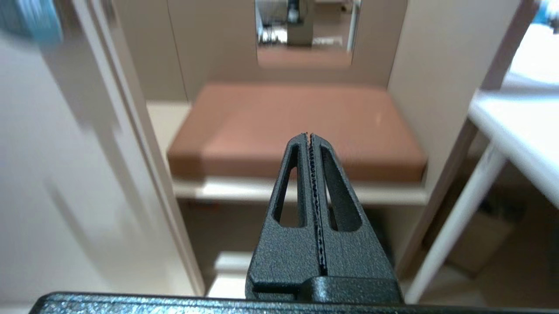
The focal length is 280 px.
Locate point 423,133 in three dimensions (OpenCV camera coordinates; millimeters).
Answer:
(384, -69, 754)

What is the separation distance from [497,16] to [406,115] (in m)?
0.39

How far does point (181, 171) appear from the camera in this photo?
767 mm

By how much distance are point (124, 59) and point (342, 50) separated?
839 mm

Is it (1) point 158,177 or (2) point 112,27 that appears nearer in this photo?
(2) point 112,27

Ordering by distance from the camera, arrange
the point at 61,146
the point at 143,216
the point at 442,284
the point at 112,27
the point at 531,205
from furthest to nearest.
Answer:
the point at 531,205
the point at 442,284
the point at 143,216
the point at 61,146
the point at 112,27

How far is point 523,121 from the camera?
1.518ft

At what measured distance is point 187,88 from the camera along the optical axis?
1.08m

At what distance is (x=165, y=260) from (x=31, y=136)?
427 millimetres

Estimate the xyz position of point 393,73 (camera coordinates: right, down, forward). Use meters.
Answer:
(0.397, -0.300, 0.986)

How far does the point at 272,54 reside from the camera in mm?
1076

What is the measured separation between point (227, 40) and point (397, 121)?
62.1cm

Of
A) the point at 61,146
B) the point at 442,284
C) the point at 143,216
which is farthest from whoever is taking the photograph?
the point at 442,284

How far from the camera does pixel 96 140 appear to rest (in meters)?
0.52

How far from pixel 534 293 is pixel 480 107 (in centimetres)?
86.0

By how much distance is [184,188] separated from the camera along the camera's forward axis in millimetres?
753

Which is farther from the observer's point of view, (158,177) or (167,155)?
(167,155)

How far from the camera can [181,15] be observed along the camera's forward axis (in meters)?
0.92

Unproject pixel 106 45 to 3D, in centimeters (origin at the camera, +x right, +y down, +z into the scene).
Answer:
(-26.7, -17.5, 42.8)

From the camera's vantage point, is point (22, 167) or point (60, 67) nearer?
point (60, 67)

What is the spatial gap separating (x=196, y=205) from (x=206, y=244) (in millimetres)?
196

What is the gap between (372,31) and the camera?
0.94 meters

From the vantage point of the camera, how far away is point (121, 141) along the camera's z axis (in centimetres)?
52.7
